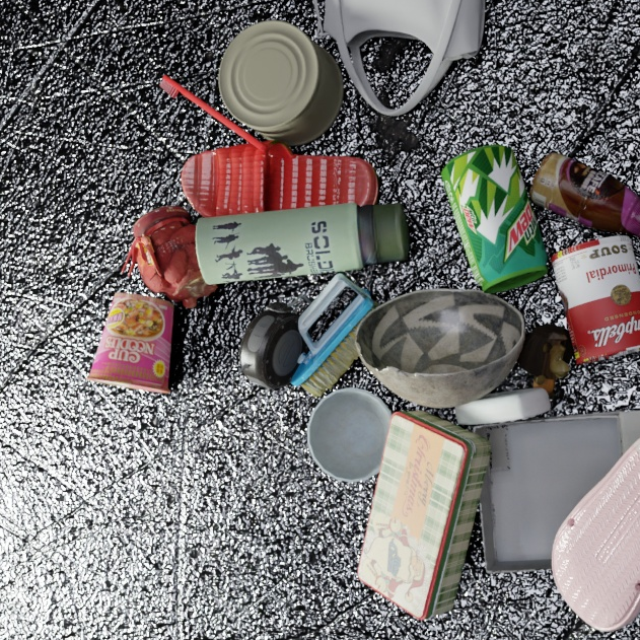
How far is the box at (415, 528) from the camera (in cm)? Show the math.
Opposite edges: (445, 420), (399, 607)
True span across the line of sight ≈ 20.9 cm
Span in the image = √((445 − 399)² + (607 − 420)²) = 193 px
Focal length ≈ 930 px
Distance = focal length × true span ÷ span in the image = 930 × 20.9 ÷ 193 = 100.7 cm
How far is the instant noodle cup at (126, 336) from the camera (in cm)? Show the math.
Opposite edges: (144, 295), (128, 387)
True span across the line of sight ≈ 11.2 cm
Span in the image = √((144 − 128)² + (387 − 295)²) = 93 px
Distance = focal length × true span ÷ span in the image = 930 × 11.2 ÷ 93 = 112.0 cm
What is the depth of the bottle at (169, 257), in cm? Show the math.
Opposite edges: (156, 208), (193, 308)
True span across the line of sight ≈ 12.6 cm
Span in the image = √((193 − 156)² + (308 − 208)²) = 107 px
Distance = focal length × true span ÷ span in the image = 930 × 12.6 ÷ 107 = 109.5 cm
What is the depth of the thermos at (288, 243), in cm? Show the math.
Opposite edges: (195, 253), (407, 231)
True span across the line of sight ≈ 24.0 cm
Span in the image = √((407 − 195)² + (253 − 231)²) = 213 px
Distance = focal length × true span ÷ span in the image = 930 × 24.0 ÷ 213 = 104.8 cm
